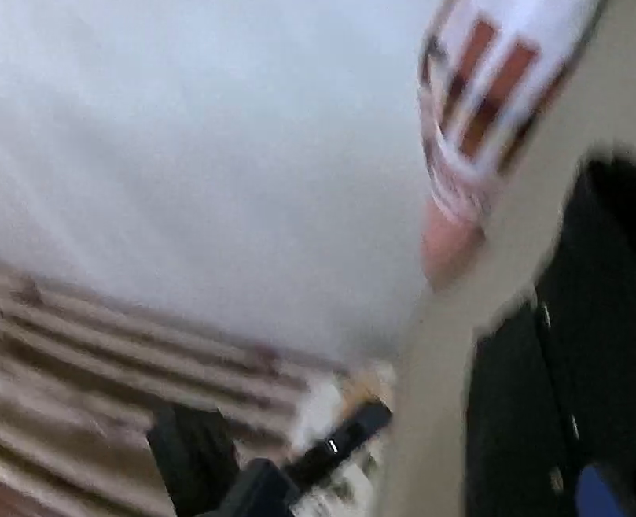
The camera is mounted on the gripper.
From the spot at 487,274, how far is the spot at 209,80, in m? approximately 0.607 m
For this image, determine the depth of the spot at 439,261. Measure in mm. approximately 738 mm
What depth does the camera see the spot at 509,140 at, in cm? approximately 51.8 cm
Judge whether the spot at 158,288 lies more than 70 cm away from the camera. yes
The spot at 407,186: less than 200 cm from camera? yes
